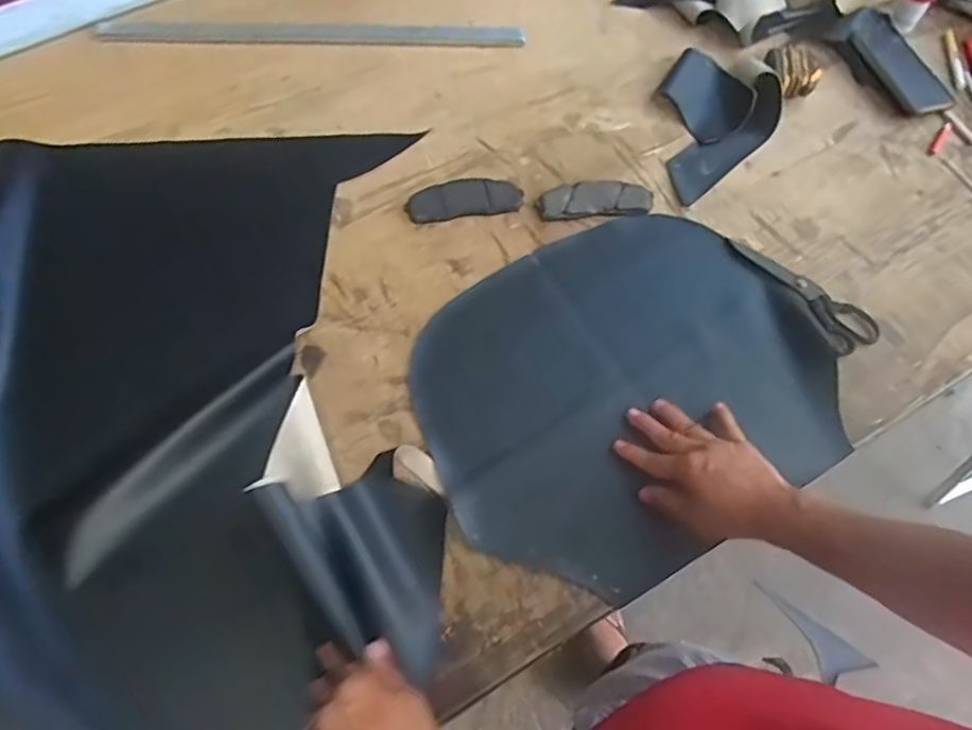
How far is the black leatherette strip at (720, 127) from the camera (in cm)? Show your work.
Edge pixels: (689, 48), (689, 206)
Physical size ≈ 21.3 cm
Apparent size = 206 − 48 = 158 px
Focal length ≈ 640 px
Distance from the camera = focal length × physical size ÷ apparent size = 640 × 21.3 ÷ 158 = 86.3 cm
